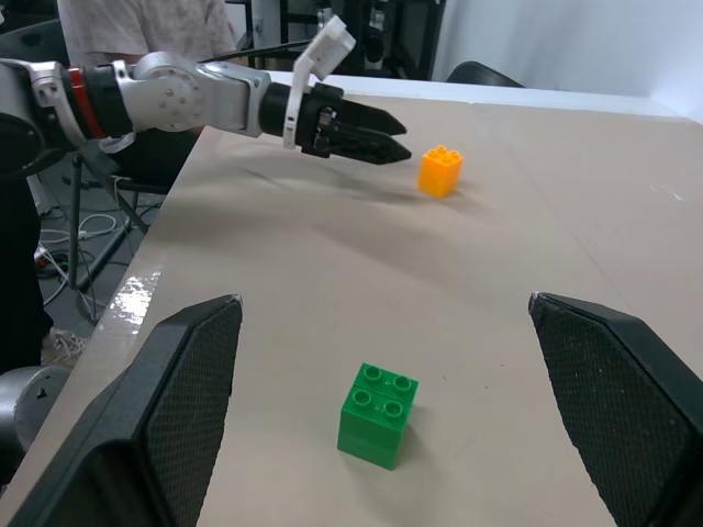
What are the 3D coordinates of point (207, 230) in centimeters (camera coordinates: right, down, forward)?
(-11.9, -2.8, 37.0)

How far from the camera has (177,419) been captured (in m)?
0.07

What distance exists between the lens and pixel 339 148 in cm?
40.0

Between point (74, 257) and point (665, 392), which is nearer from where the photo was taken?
point (665, 392)

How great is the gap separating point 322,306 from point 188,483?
239 millimetres

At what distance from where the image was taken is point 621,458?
0.229 feet

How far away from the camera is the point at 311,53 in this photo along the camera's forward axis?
14.83 inches

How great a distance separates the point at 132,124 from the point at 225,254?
0.15 meters

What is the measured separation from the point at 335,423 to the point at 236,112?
0.29 meters

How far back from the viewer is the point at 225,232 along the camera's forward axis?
1.211 ft

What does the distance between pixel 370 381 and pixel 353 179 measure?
0.929ft

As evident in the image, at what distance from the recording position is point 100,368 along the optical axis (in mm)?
256

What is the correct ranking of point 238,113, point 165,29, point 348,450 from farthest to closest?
1. point 165,29
2. point 238,113
3. point 348,450

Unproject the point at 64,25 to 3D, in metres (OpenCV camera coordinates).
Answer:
(-0.590, -0.496, 0.896)

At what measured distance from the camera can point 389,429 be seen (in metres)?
0.20

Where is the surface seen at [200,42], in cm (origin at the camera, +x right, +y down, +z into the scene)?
(-37.8, -57.1, 111.2)

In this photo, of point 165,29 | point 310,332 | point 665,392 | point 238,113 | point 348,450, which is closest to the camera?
point 665,392

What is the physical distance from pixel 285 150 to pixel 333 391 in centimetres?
32.3

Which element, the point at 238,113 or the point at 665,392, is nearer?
the point at 665,392

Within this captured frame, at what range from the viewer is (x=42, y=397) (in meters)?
0.35

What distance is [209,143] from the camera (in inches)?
19.66

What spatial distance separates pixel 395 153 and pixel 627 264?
22.6cm

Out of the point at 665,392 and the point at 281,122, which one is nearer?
the point at 665,392
